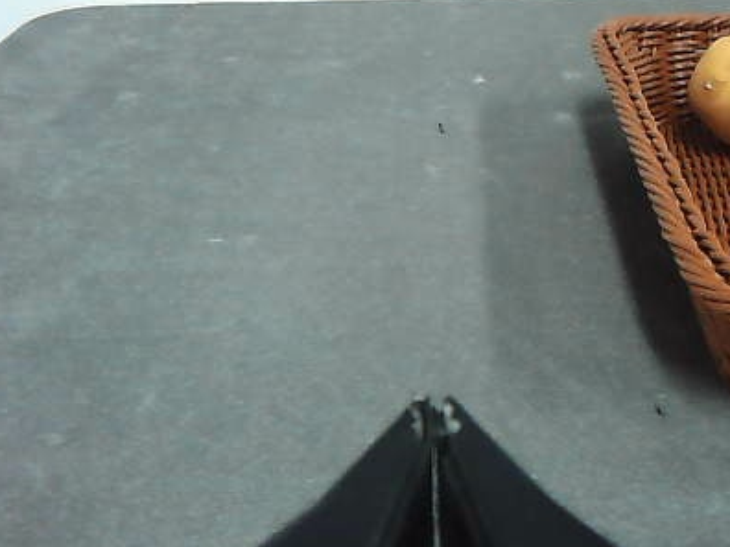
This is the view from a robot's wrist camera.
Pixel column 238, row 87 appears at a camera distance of 57.6 centimetres.
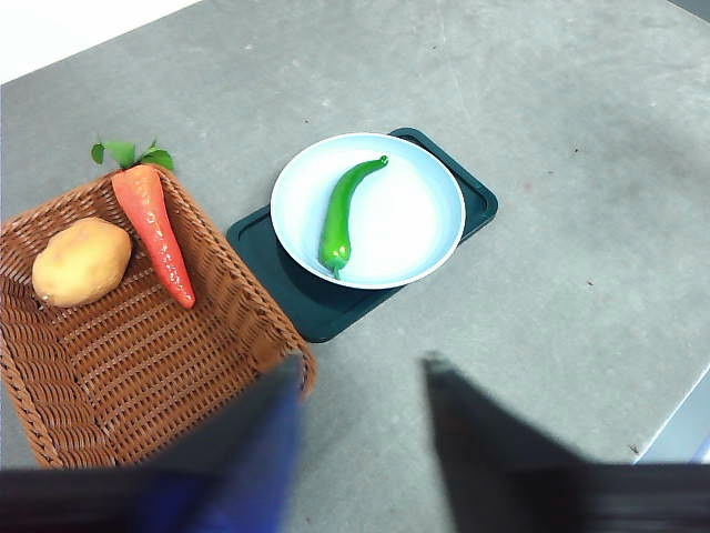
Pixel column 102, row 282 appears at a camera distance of 44.1 centimetres.
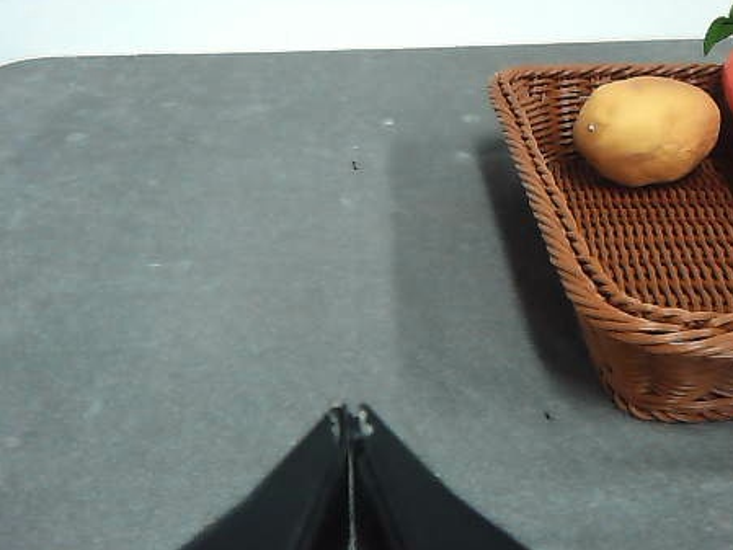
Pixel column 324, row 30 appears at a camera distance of 73.1 centimetres.
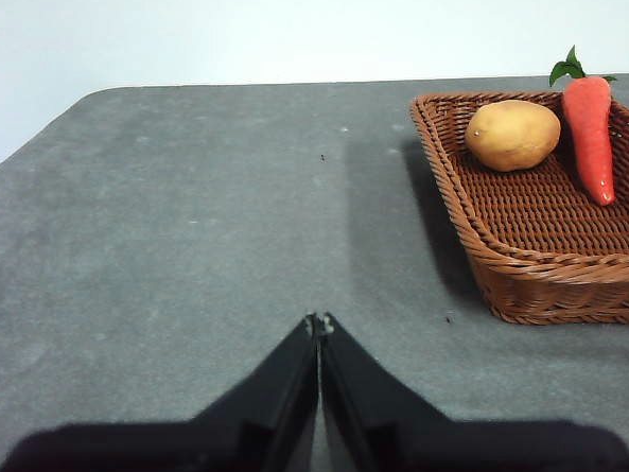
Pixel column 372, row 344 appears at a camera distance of 28.7 centimetres.
